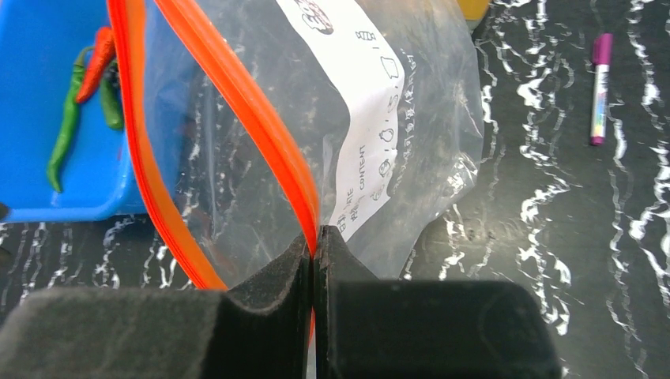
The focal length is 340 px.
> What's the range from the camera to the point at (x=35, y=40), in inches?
22.3
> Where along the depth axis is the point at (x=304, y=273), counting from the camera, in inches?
4.2
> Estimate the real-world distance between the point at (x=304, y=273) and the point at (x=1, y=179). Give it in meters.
0.648
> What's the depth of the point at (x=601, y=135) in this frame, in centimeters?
39.0
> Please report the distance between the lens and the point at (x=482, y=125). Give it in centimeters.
42.1
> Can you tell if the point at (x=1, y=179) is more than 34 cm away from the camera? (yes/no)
yes
